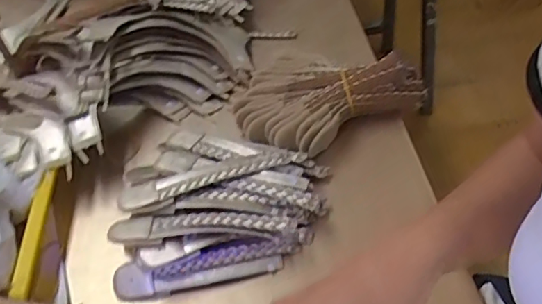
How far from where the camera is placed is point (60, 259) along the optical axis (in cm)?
49.5

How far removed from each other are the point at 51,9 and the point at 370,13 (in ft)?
3.683

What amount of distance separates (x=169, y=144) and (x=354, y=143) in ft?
0.614

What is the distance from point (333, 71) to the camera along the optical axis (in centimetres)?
57.8

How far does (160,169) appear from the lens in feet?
1.670

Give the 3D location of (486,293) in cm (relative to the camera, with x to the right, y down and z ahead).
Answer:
(18.9, 12.4, 48.3)

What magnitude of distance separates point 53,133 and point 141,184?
0.341 ft

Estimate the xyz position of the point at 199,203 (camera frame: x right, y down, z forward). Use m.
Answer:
(-0.062, 0.044, 0.480)

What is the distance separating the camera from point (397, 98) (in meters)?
0.561

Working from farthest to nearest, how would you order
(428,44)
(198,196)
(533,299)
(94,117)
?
(428,44) → (94,117) → (198,196) → (533,299)

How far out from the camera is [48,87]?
21.00 inches

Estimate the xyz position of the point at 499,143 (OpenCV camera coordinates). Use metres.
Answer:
(0.637, -0.024, 1.534)

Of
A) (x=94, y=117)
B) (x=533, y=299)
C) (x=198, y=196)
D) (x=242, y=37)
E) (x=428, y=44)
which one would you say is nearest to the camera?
(x=533, y=299)

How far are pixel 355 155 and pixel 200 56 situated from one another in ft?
0.697

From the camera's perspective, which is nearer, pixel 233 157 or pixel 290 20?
pixel 233 157

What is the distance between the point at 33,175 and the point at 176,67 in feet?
0.648

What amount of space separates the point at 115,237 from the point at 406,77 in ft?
1.050

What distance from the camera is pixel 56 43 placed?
0.571m

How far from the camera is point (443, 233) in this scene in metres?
0.327

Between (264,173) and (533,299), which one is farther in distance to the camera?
(264,173)

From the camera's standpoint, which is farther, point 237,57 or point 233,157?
point 237,57

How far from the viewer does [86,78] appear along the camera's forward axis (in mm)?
546

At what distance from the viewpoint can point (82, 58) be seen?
0.552m
